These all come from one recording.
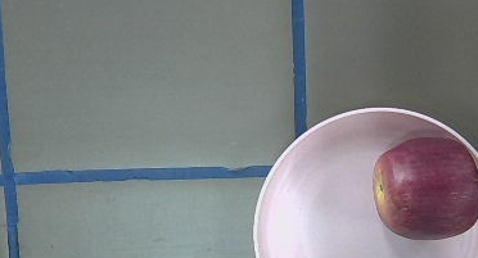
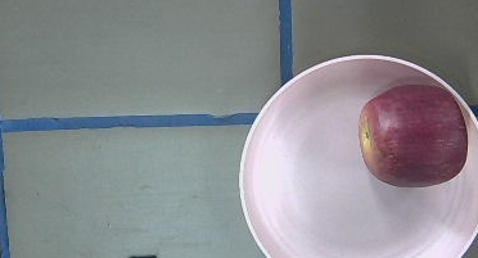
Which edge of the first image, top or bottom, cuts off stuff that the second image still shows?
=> bottom
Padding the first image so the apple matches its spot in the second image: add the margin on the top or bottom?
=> bottom
